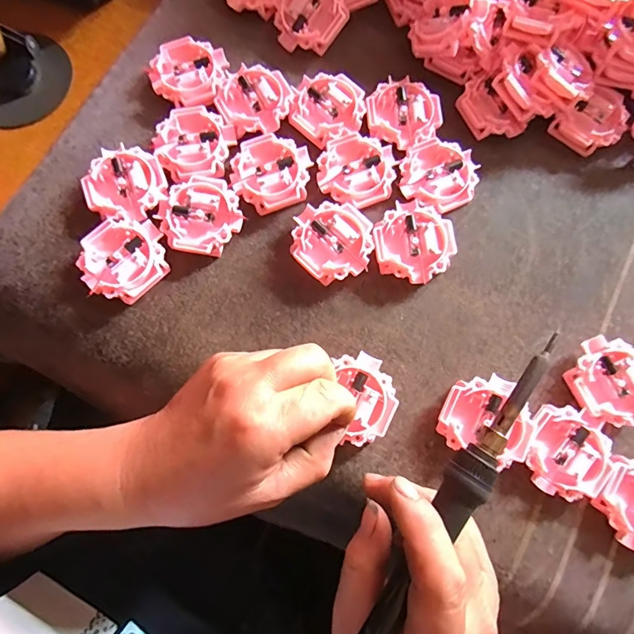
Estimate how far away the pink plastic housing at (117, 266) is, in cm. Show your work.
Edge pixels: (75, 264), (169, 265)
Physical size ≈ 6.1 cm
Size in the image = sqrt((169 - 75)^2 + (265 - 264)^2) = 94 px
Focal length ≈ 420 px
Distance = focal length * physical size / size in the image = 420 * 6.1 / 94 = 27.3 cm
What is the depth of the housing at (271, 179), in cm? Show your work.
Edge pixels: (230, 164), (313, 164)
Physical size ≈ 5.7 cm
Size in the image = 313 - 230 = 83 px
Distance = focal length * physical size / size in the image = 420 * 5.7 / 83 = 28.8 cm
